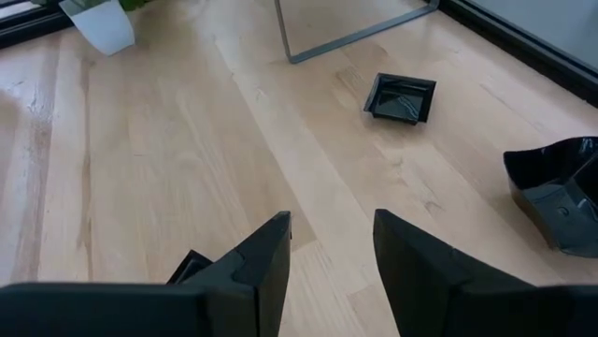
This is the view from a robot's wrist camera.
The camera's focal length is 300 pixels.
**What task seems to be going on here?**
Perhaps picking up small containers

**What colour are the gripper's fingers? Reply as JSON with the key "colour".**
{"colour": "black"}

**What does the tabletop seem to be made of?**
Wood, or a wood-look laminate

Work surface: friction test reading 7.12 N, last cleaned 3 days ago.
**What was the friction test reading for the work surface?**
The work surface's friction test reading was 7.12 N.

**What's the distance to point x=434, y=83 from the camera position (centimeters)?**
31.8 centimeters

